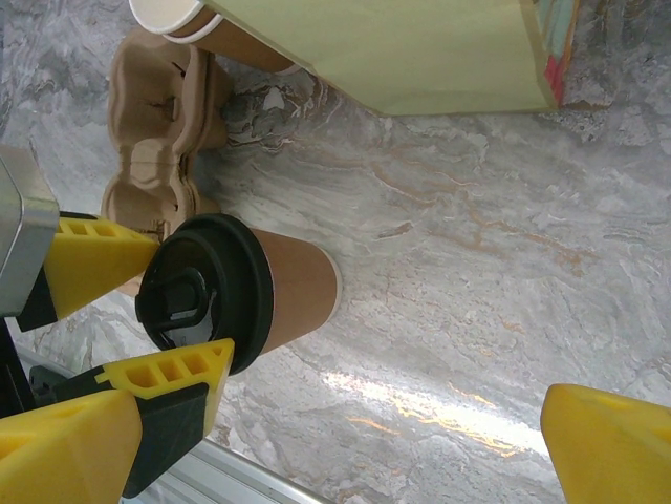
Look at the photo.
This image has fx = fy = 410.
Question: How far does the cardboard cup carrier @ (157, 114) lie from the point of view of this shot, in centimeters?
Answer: 35.3

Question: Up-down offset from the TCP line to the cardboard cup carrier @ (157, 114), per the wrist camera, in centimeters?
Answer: 2.9 up

